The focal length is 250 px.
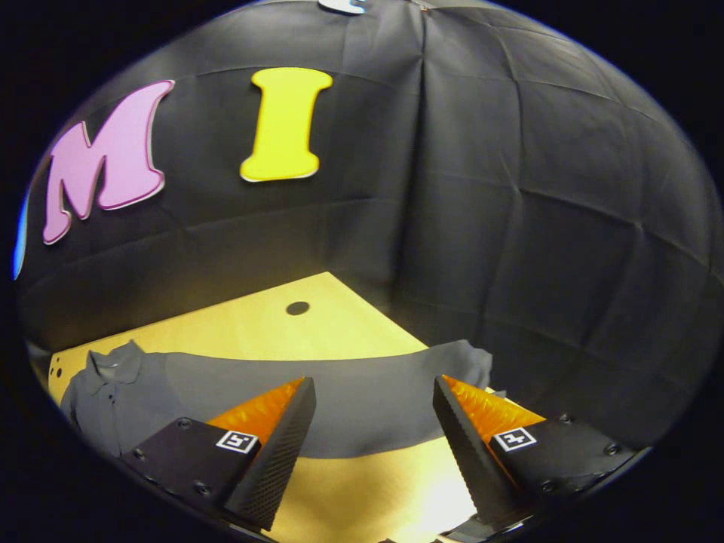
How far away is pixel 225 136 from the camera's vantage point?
334 millimetres

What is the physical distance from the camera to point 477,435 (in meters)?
0.068

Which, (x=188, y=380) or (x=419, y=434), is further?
(x=188, y=380)

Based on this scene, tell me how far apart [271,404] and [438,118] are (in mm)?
747

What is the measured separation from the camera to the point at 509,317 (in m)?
0.557

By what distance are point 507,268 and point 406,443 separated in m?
0.522

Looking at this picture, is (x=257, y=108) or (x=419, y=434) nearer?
(x=419, y=434)

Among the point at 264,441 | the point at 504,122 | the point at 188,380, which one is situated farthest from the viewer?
the point at 504,122

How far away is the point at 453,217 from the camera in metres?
0.596

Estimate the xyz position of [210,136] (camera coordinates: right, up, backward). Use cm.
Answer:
(-28.4, 28.8, -31.7)

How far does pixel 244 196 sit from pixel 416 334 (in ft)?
2.195

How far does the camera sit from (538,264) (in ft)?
1.595

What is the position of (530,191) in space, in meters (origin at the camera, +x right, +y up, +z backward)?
(0.413, 0.227, -0.461)

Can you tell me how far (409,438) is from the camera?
21.2 cm

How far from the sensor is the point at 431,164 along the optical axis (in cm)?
57.9

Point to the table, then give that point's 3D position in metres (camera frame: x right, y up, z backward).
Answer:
(277, 324), at (-0.174, -0.122, -0.463)

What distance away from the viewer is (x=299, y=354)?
383mm

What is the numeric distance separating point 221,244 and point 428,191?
538mm
